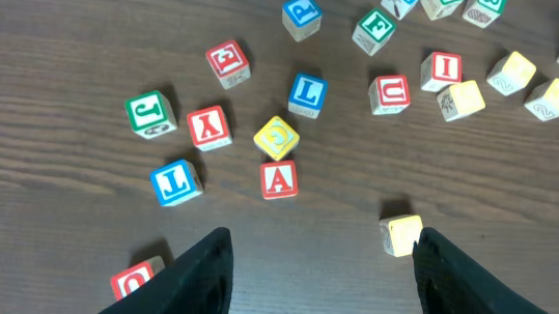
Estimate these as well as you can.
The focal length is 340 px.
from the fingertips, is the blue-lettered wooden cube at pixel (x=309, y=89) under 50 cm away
Yes.
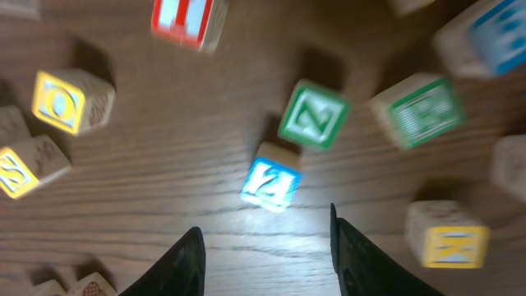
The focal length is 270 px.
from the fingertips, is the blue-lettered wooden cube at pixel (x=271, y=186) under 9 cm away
Yes.
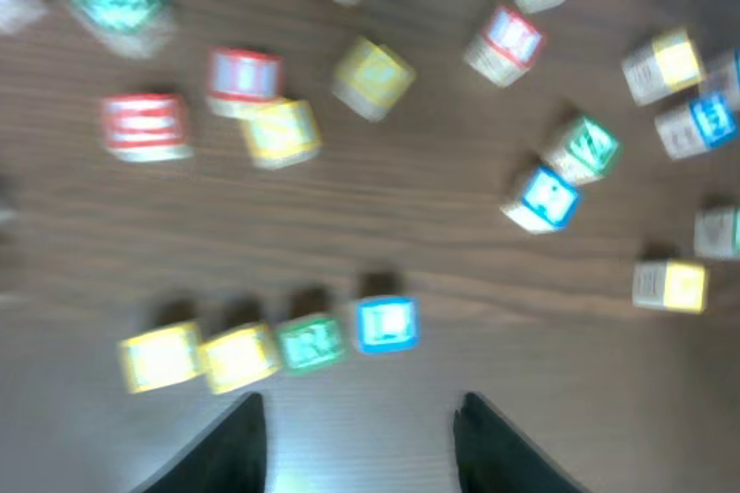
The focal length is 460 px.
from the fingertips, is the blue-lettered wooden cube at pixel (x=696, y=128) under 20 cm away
No.
